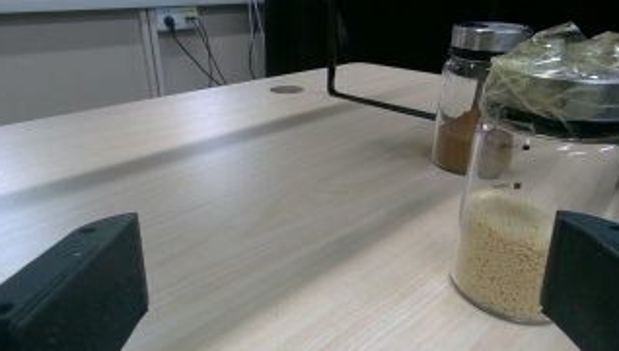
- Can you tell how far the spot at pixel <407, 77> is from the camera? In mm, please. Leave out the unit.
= 674
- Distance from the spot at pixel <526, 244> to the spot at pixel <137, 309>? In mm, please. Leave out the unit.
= 151
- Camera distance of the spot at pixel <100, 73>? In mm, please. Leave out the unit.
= 1543
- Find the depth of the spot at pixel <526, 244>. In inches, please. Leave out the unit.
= 6.7
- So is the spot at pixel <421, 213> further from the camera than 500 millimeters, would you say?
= Nope.
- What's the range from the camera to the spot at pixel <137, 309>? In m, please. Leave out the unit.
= 0.082
